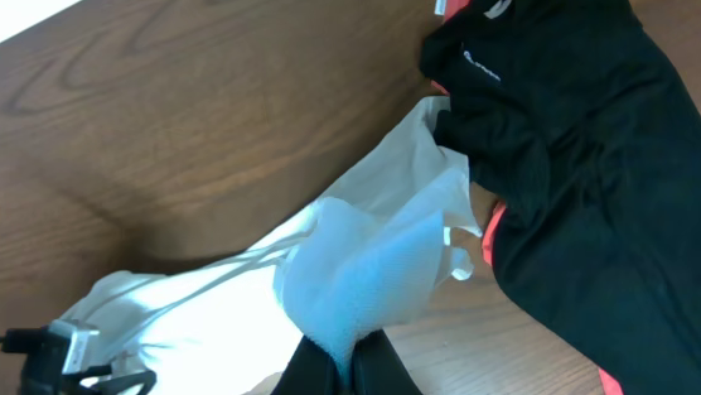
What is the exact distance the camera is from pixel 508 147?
42.4cm

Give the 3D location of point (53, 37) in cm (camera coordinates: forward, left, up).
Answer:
(56.8, 42.7, 23.0)

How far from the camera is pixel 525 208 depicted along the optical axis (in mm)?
411

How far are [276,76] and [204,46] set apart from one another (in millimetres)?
111

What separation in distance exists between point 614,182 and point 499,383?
0.24 metres

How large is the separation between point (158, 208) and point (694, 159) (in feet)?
1.98

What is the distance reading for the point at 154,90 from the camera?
53.6 centimetres

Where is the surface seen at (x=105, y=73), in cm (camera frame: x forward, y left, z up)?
(54.9, 33.8, 17.1)

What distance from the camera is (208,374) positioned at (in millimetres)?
475

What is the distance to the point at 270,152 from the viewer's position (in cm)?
50.4

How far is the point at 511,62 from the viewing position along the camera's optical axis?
0.43 m

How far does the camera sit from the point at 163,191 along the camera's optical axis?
52.1 cm

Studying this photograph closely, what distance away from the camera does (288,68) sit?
20.09 inches

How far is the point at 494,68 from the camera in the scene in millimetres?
436

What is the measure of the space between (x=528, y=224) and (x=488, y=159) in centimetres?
7.7

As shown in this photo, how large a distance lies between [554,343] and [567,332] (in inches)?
0.81

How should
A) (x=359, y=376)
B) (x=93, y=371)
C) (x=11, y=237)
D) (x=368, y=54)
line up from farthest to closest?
1. (x=11, y=237)
2. (x=368, y=54)
3. (x=93, y=371)
4. (x=359, y=376)

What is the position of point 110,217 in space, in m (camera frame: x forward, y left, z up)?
(0.529, 0.317, -0.027)

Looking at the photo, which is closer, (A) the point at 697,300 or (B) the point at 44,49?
(A) the point at 697,300

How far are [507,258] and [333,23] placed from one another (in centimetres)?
34.4

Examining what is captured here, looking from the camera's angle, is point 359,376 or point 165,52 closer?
point 359,376

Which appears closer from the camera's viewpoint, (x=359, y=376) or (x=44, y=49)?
(x=359, y=376)

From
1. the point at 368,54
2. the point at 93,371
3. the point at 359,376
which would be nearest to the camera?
the point at 359,376
